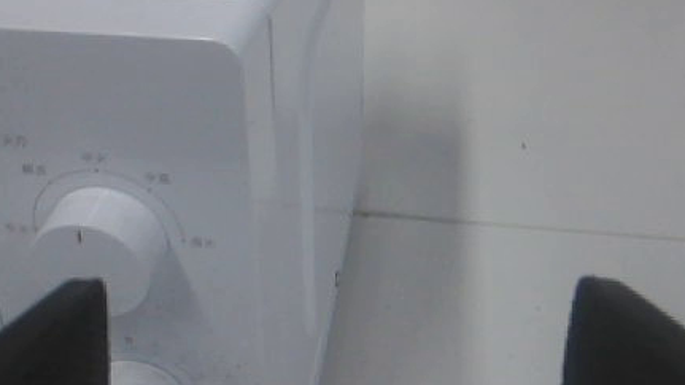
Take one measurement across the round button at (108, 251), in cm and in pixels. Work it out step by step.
Actual span ≈ 3.5 cm
Opposite edges: (47, 221), (155, 275)
Span in pixels = √((155 − 47)² + (275 − 221)²) = 121 px
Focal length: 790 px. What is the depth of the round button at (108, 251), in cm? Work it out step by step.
Distance from the camera = focal length × actual span ÷ span in pixels = 790 × 3.5 ÷ 121 = 22.9 cm
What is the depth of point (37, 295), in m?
0.269
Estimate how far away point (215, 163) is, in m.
0.232
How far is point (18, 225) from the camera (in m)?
0.254
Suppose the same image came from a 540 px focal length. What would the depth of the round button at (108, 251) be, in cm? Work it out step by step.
Distance from the camera = focal length × actual span ÷ span in pixels = 540 × 3.5 ÷ 121 = 15.6 cm
